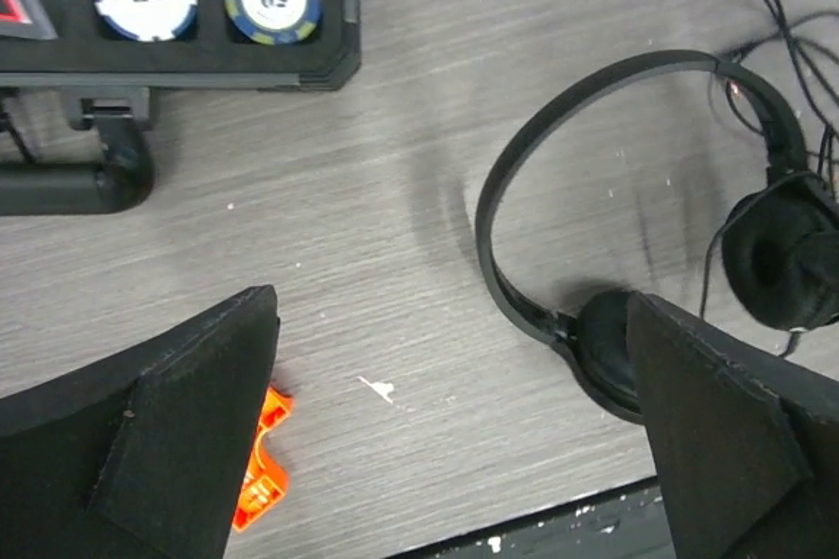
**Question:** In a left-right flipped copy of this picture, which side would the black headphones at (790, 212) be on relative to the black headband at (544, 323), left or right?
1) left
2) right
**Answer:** 1)

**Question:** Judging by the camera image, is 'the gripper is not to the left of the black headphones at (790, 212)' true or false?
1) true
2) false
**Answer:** 2)

